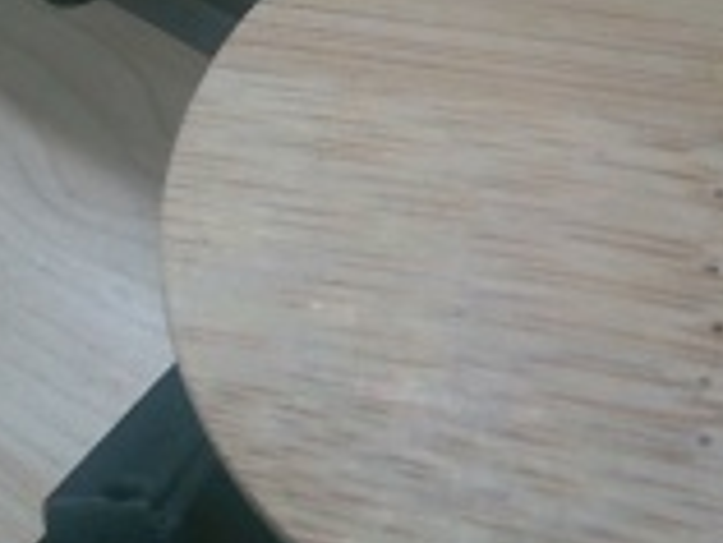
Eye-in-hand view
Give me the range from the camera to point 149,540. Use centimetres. 6.8 centimetres.
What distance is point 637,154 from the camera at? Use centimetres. 6.3 centimetres.
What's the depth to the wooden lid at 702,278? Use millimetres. 58 millimetres.
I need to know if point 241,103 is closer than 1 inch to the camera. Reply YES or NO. NO.
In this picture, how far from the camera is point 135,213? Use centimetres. 20.9 centimetres.
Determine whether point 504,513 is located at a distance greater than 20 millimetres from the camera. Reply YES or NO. YES.
